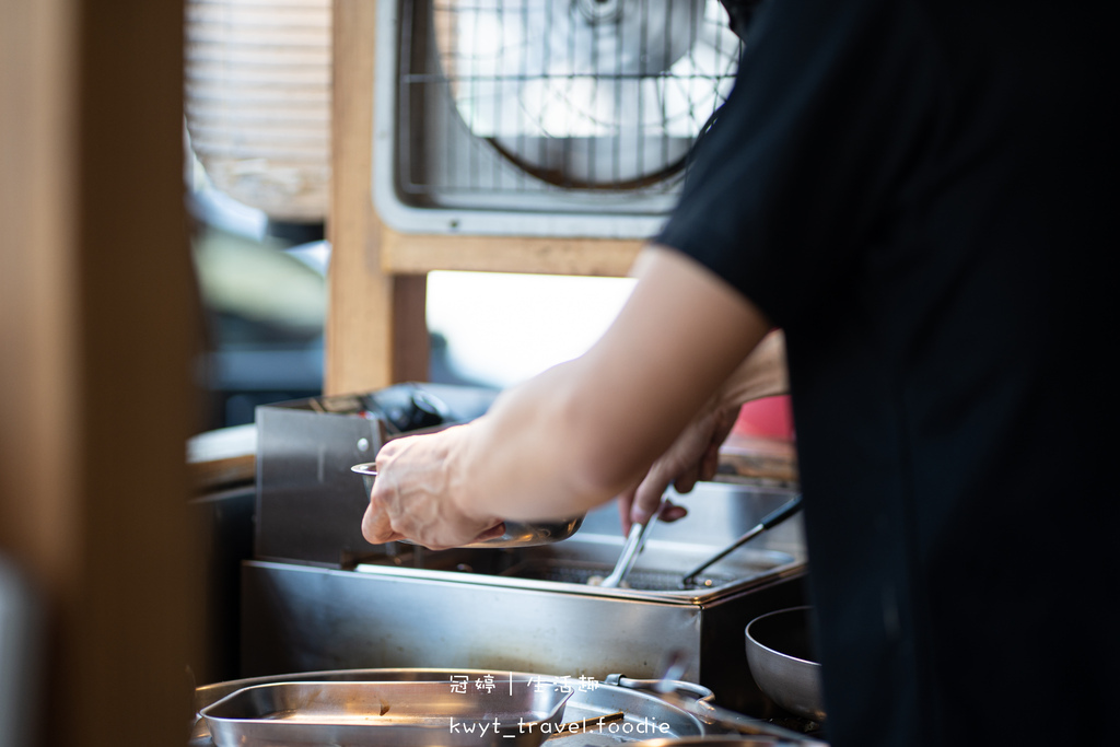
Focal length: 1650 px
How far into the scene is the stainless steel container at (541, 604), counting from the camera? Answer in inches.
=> 58.9
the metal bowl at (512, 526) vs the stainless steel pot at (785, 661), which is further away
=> stainless steel pot
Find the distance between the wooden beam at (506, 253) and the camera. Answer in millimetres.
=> 1867
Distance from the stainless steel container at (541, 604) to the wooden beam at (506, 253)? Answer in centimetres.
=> 50.9
